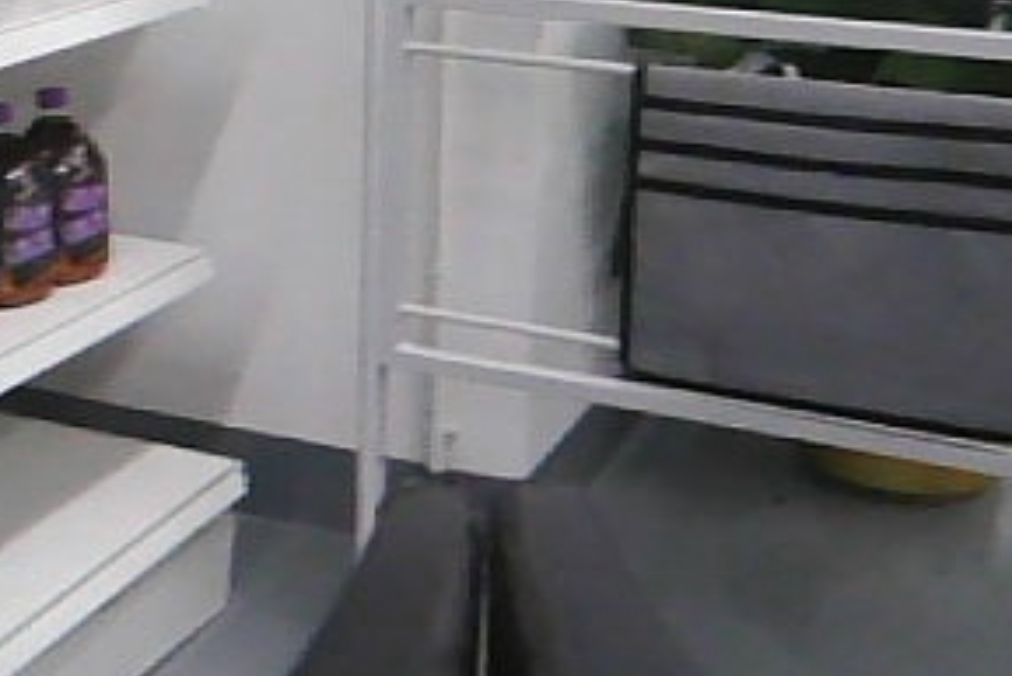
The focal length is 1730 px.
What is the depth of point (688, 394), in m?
1.557
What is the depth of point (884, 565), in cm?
213.1
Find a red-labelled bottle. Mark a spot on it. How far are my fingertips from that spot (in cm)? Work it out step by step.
Where the fingertips would meet: pixel (472, 615), depth ≈ 12.0 cm
Red-labelled bottle: pixel (71, 162), depth ≈ 174.2 cm
Ahead = object depth - fingertip depth = 174.2 - 12.0 = 162.2 cm
Right of the fingertips ≈ -40.1 cm
Down from the fingertips ≈ -5.1 cm
Total distance = sqrt(ahead^2 + right^2 + down^2) = sqrt(162.2^2 + (-40.1)^2 + (-5.1)^2) = 167.2 cm
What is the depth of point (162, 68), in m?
2.097
